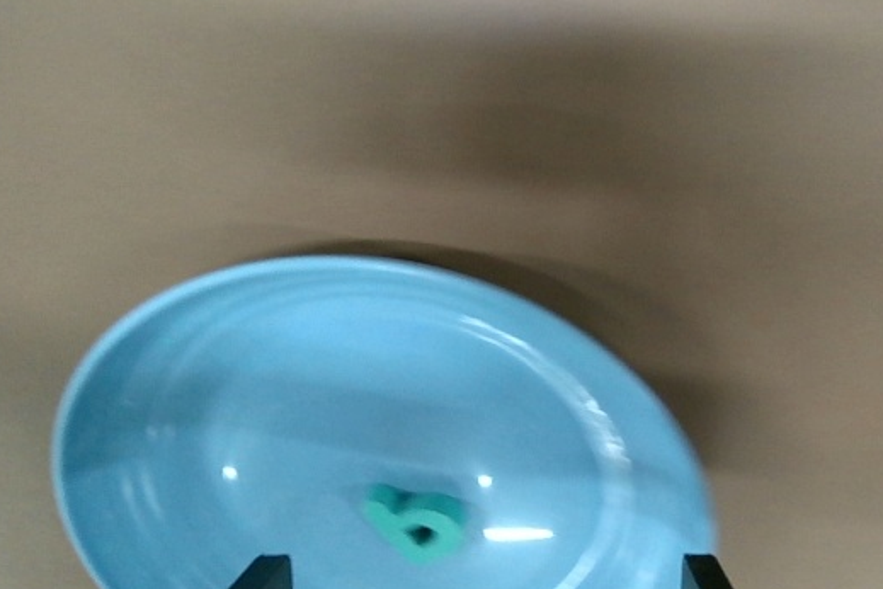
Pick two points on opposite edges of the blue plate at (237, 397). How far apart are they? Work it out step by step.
Physical span ≈ 18.8 cm
Edge pixels: (55, 488), (705, 488)
Apparent span = 705 - 55 = 650 px
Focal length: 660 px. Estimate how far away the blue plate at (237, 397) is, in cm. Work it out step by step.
Distance from the camera = focal length × physical span / apparent span = 660 × 18.8 / 650 = 19.1 cm
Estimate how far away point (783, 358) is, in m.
0.189
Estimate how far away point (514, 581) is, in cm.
23.1
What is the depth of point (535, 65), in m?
0.155
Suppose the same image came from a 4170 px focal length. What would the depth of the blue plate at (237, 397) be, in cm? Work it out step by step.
Distance from the camera = focal length × physical span / apparent span = 4170 × 18.8 / 650 = 120.6 cm
